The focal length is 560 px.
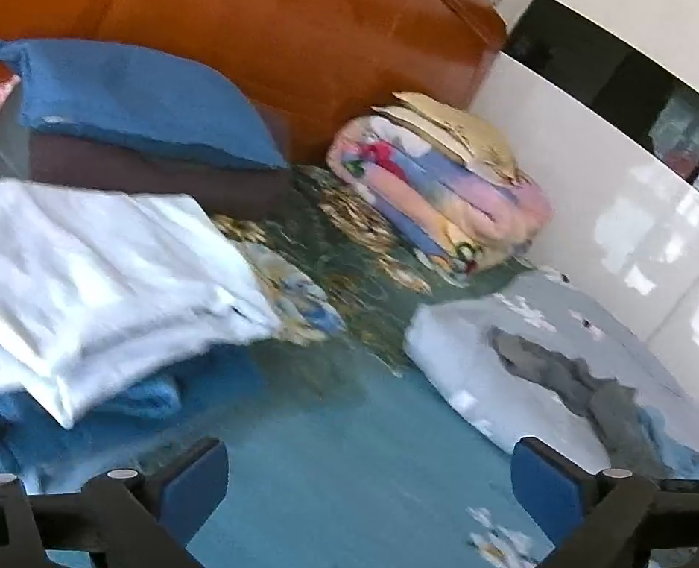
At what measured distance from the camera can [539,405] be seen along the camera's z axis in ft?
2.468

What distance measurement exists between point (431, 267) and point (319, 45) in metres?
0.515

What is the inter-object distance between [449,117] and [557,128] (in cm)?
92.3

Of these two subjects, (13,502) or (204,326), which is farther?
(204,326)

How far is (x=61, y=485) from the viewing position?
325 mm

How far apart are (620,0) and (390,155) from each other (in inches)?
53.93

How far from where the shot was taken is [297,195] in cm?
108.2

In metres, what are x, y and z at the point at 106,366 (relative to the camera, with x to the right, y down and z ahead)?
(-0.154, 0.051, 0.327)

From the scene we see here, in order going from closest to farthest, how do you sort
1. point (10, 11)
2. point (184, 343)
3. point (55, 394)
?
point (55, 394), point (184, 343), point (10, 11)

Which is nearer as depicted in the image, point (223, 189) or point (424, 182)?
point (223, 189)

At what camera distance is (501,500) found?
636 millimetres

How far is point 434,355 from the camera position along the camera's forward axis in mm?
752

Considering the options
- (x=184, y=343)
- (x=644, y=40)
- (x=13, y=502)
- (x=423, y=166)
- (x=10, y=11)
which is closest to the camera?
(x=13, y=502)

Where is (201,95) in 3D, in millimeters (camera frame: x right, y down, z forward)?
(-213, -270, 750)

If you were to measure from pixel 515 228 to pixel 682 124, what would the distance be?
109.5 cm

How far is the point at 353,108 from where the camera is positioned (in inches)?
49.75

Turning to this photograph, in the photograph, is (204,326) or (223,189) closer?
(204,326)

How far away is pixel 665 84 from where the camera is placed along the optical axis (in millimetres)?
1742

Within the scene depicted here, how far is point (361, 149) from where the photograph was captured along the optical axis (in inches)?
48.95

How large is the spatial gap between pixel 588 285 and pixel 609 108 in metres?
0.679

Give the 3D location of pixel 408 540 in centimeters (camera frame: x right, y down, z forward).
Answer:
(5.6, 24.9, 50.0)

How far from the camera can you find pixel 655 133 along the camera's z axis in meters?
1.788

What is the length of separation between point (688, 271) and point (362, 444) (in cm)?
173.5
